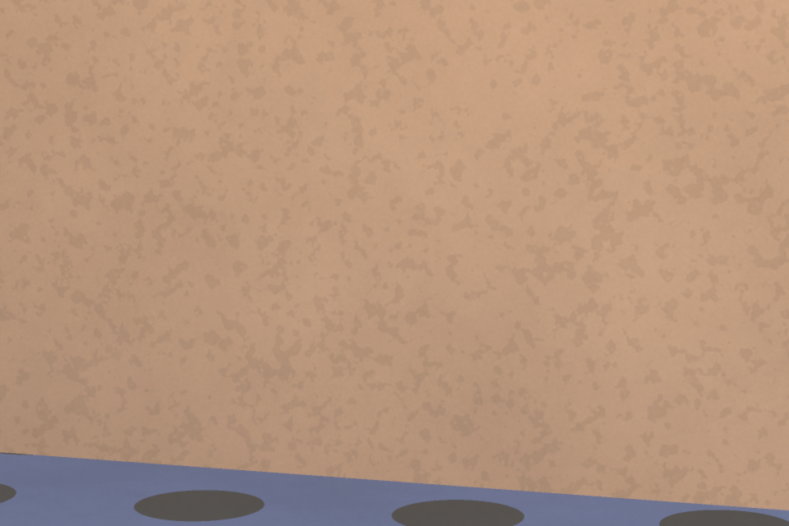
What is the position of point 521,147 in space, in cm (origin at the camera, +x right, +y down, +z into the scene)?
(2.8, -2.5, 42.5)

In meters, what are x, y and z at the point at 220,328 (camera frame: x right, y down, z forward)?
(-0.040, 0.015, 0.452)

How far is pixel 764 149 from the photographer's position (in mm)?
409

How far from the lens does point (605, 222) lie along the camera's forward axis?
42.2cm

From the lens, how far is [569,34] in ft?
1.376

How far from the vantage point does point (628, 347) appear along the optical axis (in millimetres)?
423

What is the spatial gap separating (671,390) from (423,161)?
7.4 cm

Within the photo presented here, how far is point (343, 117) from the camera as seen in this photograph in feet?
1.434

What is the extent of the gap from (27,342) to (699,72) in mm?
173

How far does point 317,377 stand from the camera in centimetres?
44.6

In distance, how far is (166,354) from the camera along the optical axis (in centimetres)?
45.7

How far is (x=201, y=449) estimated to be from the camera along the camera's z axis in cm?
45.7

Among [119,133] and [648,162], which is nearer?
[648,162]

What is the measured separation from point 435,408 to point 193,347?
6.0 centimetres

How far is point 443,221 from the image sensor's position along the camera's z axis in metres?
0.433

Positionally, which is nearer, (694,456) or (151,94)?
(694,456)

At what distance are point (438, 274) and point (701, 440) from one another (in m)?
0.068

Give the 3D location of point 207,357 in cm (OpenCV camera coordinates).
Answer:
(-4.4, 2.2, 45.4)

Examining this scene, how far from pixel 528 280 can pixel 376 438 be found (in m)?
0.052

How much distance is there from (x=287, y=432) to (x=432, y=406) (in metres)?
0.036
